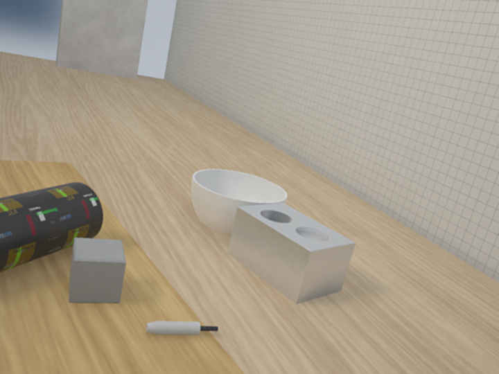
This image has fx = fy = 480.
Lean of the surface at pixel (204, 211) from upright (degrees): 19
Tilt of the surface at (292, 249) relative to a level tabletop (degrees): 90
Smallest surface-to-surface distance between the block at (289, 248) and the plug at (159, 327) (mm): 90
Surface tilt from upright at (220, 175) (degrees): 3
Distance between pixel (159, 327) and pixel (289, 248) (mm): 136
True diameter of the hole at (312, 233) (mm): 31
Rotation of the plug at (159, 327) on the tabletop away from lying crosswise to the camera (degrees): 16
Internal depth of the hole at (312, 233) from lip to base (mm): 4
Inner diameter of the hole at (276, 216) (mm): 31
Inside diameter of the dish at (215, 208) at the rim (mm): 105
